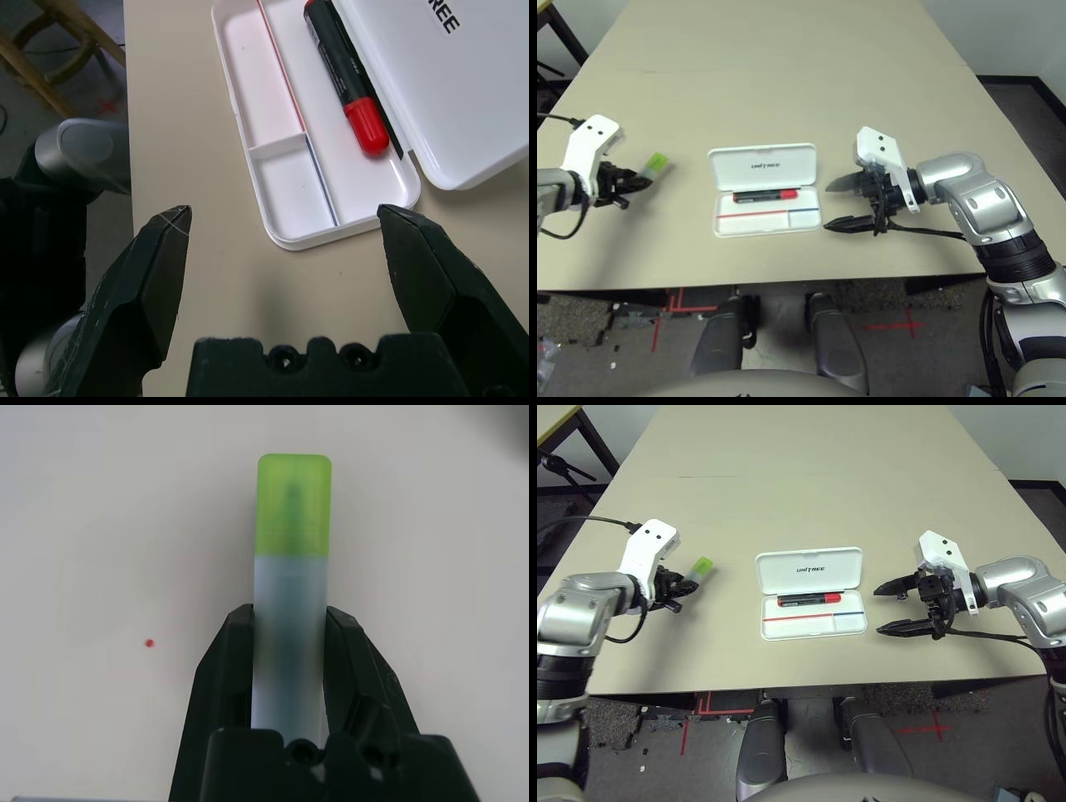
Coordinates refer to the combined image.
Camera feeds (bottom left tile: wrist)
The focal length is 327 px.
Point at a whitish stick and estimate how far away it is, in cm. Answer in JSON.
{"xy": [290, 604], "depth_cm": 10.6}
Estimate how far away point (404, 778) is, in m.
0.056
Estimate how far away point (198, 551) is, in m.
0.161
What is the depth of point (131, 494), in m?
0.167
